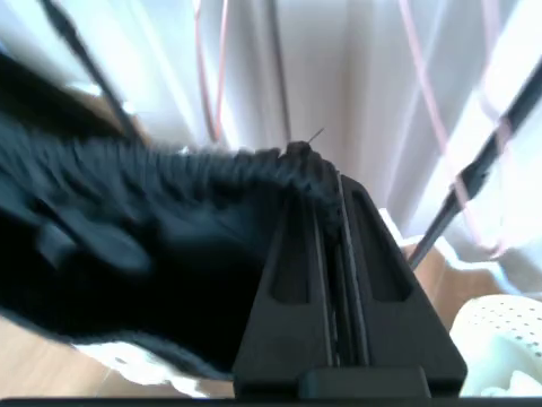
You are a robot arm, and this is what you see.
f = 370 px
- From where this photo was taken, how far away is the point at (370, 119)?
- 81.7 centimetres
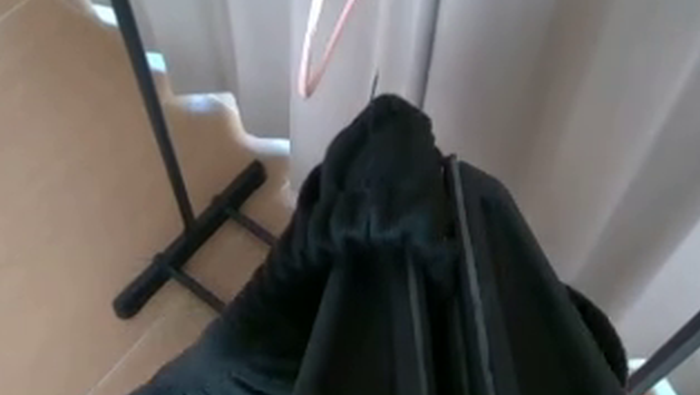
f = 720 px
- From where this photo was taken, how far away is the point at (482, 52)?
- 91.4 centimetres
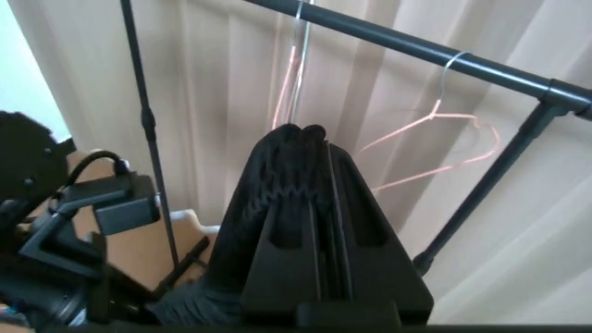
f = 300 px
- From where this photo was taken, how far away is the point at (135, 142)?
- 140.5 centimetres
